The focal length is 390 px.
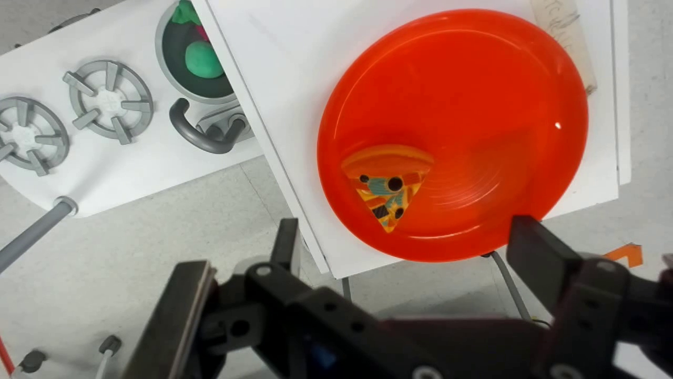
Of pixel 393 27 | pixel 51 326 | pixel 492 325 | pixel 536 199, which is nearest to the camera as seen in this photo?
pixel 492 325

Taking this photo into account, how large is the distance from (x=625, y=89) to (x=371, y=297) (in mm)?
1225

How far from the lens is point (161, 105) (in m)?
0.67

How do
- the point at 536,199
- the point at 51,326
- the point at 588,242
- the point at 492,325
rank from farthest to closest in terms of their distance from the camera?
1. the point at 51,326
2. the point at 588,242
3. the point at 536,199
4. the point at 492,325

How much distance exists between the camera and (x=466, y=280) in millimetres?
1357

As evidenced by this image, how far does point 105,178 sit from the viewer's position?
72.9 cm

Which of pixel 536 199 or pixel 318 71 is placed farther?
pixel 536 199

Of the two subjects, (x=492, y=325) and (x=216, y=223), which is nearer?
(x=492, y=325)

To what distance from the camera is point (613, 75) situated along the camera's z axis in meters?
0.26

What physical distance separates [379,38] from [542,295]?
0.19 metres

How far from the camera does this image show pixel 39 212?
4.244 feet

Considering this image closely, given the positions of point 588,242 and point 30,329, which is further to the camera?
point 30,329

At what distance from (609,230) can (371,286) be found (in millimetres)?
792

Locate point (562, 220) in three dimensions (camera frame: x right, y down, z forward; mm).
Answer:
(722, 98, 1226)

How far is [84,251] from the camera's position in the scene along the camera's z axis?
4.471ft

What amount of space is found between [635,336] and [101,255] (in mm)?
1568

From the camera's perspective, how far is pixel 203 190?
49.79 inches

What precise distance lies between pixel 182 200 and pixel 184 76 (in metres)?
0.71

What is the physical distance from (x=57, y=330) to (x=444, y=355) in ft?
6.28

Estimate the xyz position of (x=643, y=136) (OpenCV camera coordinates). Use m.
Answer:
(0.876, -0.152, 1.098)

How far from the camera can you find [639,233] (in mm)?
1244

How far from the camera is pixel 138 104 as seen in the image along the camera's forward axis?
0.66 metres

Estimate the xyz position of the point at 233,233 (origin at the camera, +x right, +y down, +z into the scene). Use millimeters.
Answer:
(-356, 155, 1338)
